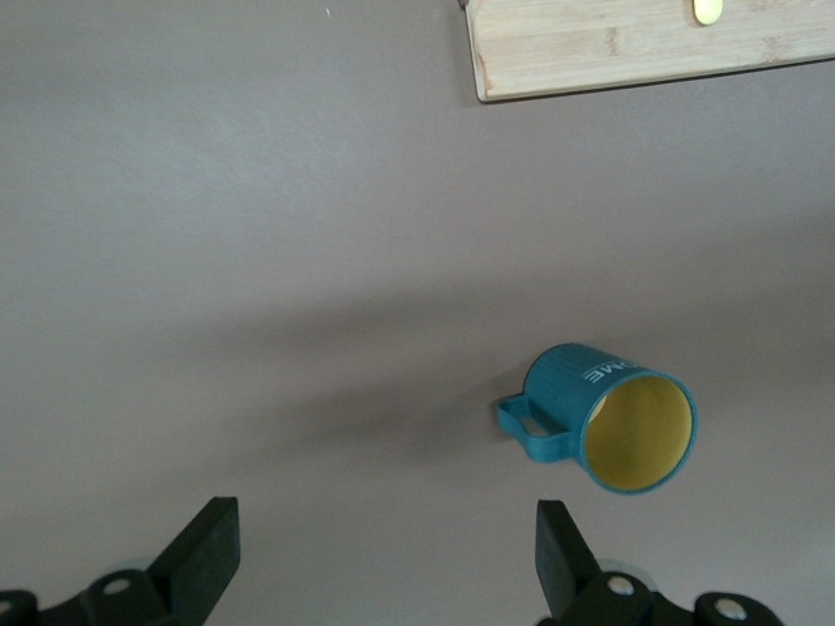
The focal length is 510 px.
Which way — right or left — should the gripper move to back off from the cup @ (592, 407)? Left.
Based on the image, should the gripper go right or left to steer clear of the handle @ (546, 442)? Left.
